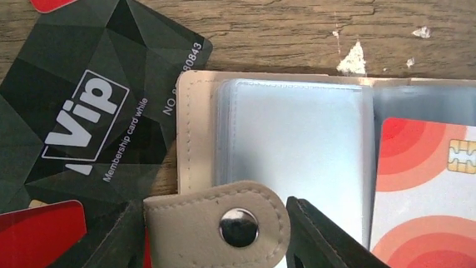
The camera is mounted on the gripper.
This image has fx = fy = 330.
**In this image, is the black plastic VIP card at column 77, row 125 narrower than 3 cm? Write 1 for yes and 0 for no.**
0

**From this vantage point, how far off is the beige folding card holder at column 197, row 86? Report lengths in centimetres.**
11.1 cm

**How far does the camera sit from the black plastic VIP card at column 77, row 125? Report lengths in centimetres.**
10.1 cm

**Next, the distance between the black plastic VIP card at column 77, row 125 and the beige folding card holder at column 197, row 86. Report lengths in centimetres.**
4.0 cm

